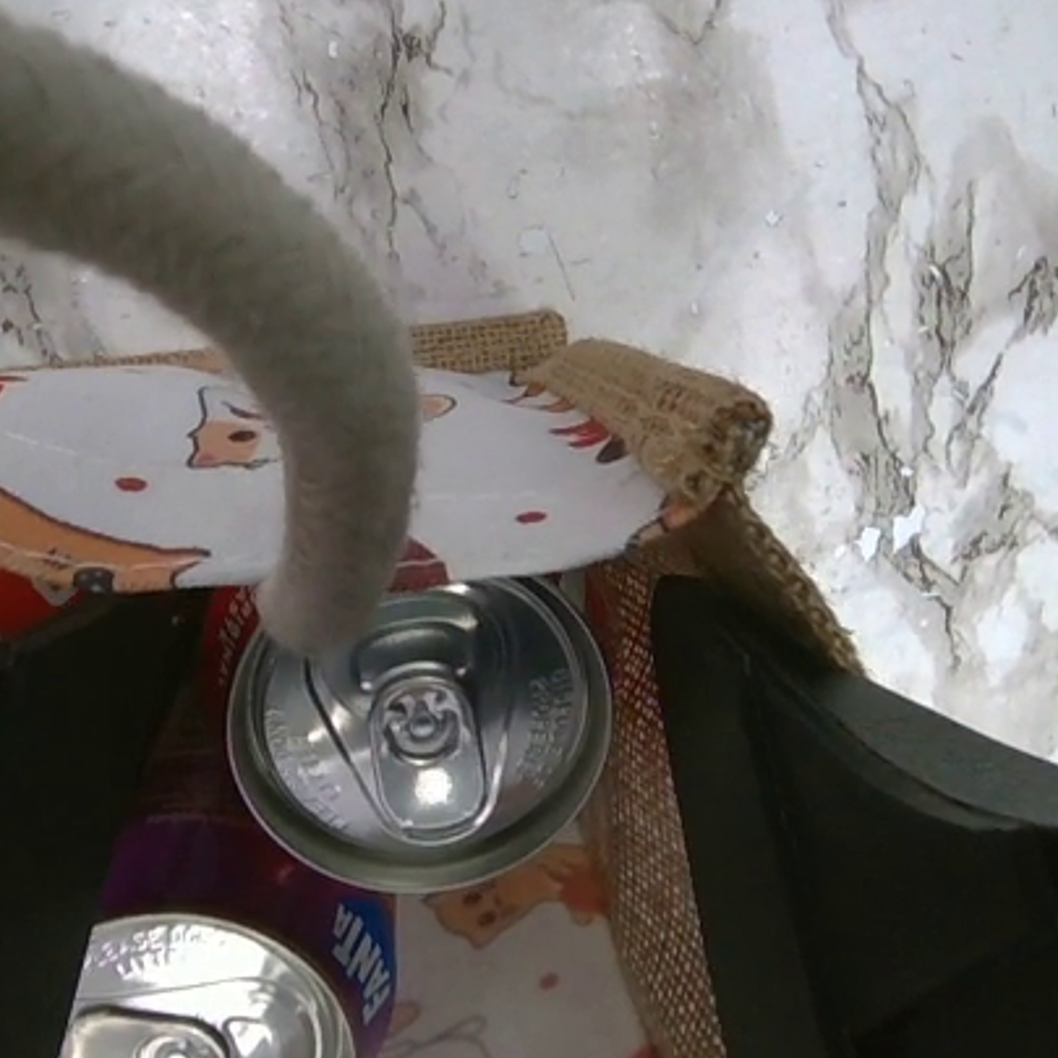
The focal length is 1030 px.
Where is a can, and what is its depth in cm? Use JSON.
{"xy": [419, 758], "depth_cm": 14.3}
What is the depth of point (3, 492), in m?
0.110
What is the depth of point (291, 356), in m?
0.062
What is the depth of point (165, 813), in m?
0.156
